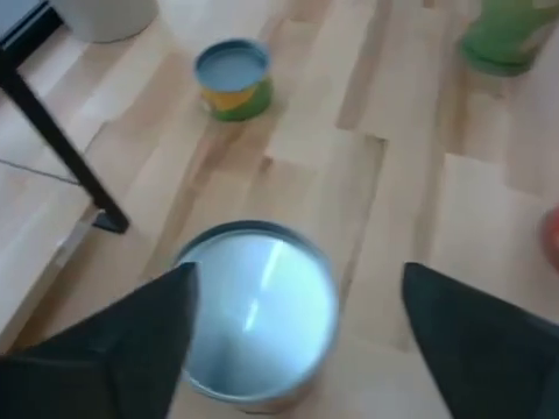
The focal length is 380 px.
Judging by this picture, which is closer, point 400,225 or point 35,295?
point 35,295

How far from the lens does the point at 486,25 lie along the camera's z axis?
31.6 centimetres

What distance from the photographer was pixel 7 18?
37.8cm

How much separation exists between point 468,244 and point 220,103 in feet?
0.69

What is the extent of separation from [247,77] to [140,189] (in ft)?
0.40

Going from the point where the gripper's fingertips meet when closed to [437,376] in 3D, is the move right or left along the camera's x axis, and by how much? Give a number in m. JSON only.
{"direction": "right", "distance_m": 0.031}

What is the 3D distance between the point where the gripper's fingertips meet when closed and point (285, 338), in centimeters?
3.5

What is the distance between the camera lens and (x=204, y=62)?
31.0 cm

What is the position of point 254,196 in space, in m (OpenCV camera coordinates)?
(-0.019, -0.010, 0.278)

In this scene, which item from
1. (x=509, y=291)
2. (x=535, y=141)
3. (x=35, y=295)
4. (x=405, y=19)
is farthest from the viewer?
(x=405, y=19)

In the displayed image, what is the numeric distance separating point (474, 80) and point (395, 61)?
70 mm

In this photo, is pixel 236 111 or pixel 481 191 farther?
pixel 236 111

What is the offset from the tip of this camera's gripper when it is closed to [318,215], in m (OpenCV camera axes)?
(0.021, -0.016, 0.158)

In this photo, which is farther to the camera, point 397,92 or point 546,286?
point 397,92

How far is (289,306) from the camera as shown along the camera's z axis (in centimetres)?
13.9

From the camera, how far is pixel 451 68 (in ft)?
1.13

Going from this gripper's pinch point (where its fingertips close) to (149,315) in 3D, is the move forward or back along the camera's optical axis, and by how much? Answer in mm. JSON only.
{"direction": "back", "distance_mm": 38}

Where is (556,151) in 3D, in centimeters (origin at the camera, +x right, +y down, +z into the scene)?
(21.1, -4.4, 29.2)

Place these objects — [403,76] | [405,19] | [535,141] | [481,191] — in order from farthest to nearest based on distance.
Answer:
1. [405,19]
2. [403,76]
3. [535,141]
4. [481,191]

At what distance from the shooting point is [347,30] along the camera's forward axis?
37.6 centimetres

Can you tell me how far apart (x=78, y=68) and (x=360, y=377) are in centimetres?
36.6

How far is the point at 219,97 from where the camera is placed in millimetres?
296

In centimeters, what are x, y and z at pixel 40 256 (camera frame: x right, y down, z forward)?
(-13.5, 2.7, 20.7)

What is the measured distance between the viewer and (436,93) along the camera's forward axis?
0.33m

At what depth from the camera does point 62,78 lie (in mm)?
353

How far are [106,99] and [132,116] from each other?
0.120 ft

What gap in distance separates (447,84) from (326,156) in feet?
0.44
